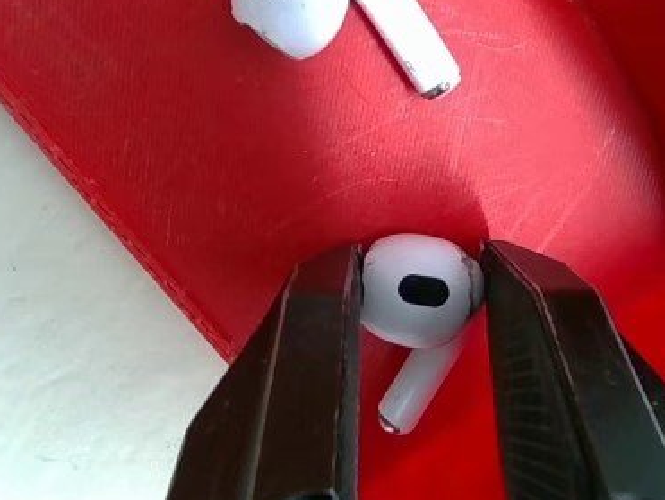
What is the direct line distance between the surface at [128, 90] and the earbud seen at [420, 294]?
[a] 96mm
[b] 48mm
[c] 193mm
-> b
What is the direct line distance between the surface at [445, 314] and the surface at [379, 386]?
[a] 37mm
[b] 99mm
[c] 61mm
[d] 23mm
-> d
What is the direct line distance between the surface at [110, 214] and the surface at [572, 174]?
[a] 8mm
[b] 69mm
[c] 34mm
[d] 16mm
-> b
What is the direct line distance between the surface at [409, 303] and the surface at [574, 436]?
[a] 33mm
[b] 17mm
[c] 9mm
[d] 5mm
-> a
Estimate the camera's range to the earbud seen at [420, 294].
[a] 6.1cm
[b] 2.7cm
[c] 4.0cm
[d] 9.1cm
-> d
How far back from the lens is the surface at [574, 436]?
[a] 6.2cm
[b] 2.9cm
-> a
